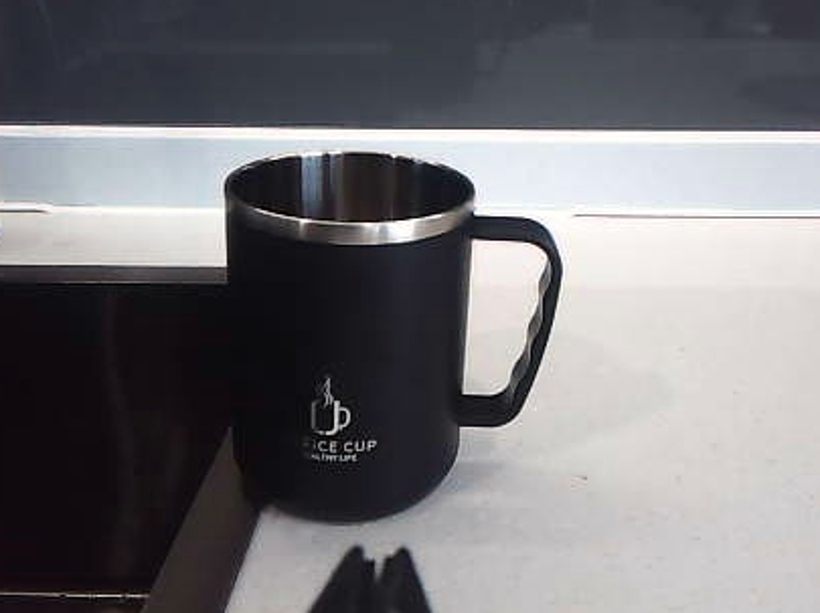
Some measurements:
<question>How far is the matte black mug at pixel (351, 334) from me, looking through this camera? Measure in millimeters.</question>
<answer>Approx. 282 mm.</answer>
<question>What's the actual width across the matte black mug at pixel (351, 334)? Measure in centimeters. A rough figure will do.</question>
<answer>Approx. 11 cm.</answer>
